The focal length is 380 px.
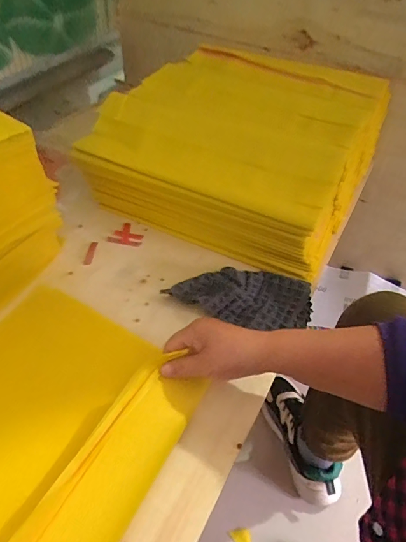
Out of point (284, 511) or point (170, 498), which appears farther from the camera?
point (284, 511)

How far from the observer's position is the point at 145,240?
0.597 m

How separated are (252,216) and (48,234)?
0.288 m

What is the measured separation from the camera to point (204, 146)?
1.716ft

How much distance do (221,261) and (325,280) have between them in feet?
1.562

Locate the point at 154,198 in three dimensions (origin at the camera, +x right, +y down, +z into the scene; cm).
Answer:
(-7.0, -10.5, 56.1)

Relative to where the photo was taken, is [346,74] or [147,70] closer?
[346,74]

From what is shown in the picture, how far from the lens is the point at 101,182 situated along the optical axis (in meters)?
0.589

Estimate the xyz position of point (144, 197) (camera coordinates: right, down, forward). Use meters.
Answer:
(-0.088, -0.108, 0.572)

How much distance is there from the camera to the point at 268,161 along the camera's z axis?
0.499 metres

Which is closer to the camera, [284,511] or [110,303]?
[110,303]

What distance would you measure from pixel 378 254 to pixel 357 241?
0.061 meters

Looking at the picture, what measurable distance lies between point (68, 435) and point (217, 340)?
0.180 meters

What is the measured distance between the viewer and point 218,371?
372 millimetres

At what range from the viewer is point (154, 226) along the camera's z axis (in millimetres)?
614

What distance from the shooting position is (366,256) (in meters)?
0.932

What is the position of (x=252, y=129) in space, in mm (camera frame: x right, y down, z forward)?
(69, -196, 537)

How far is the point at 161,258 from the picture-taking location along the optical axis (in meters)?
0.575

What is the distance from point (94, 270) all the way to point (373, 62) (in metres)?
0.668

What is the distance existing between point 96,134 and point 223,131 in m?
0.191

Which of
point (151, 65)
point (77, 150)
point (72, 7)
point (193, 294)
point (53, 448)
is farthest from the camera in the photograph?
point (151, 65)

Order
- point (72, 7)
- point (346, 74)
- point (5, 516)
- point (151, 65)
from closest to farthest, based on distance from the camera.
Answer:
1. point (5, 516)
2. point (346, 74)
3. point (72, 7)
4. point (151, 65)

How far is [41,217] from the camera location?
20.45 inches
